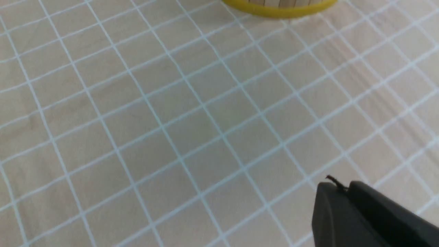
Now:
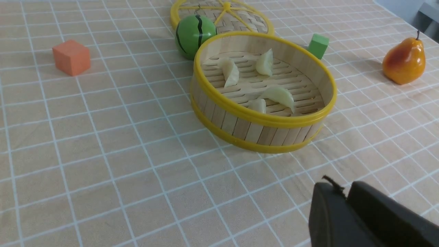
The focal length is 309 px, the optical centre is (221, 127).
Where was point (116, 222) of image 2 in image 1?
[140, 112]
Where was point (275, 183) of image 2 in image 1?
[303, 51]
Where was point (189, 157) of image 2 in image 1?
[205, 36]
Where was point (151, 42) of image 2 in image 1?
out of view
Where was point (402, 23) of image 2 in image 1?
out of view
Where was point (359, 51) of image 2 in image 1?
out of view
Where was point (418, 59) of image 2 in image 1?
out of view
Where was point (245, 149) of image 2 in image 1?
[267, 18]
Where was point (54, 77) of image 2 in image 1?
out of view
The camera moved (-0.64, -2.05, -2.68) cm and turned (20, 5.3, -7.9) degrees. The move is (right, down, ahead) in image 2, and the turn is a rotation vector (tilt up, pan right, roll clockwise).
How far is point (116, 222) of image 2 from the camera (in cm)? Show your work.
Same point in image 1: (140, 112)
Lens distortion: small
With the camera's turn undone = (140, 112) rotated by (-20, -5.3, 7.9) degrees = (100, 209)
Shift in x = 100 - 116 = -16 px
Pixels from centre = 100 - 221 = -121 px
Depth = (focal length * move right - pixels from centre * move ahead) / shift = (309 * (-0.64) - (-121) * (-2.68)) / (-16) = (-197.76 - 324.28) / (-16) = -522.04 / (-16) = 32.6 cm
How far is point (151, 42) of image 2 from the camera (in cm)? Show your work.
Same point in image 1: out of view, so can't triangulate
Estimated depth ≈ 57.5 cm
